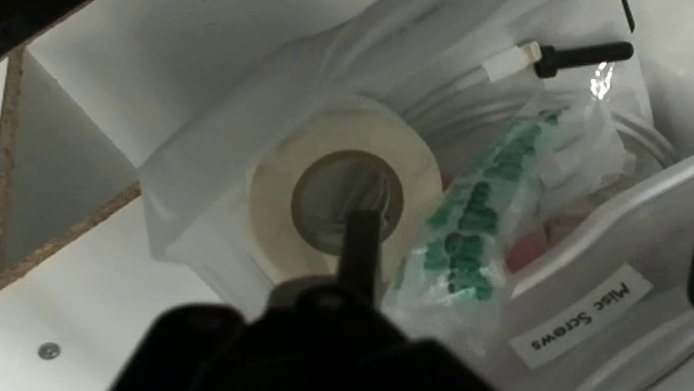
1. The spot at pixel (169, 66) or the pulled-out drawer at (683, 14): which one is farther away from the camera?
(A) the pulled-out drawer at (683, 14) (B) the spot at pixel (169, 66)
B
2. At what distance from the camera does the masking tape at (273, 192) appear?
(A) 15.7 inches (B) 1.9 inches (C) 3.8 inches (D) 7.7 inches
D
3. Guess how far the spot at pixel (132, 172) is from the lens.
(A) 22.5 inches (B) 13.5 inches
A
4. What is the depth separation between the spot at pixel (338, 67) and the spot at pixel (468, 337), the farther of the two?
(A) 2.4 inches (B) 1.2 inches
B
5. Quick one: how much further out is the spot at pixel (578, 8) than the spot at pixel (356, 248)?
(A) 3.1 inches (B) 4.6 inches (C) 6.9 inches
A
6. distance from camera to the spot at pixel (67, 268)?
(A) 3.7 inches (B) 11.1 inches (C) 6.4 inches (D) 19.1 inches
B
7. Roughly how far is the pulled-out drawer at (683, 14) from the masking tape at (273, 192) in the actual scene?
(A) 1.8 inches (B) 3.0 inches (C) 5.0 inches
C
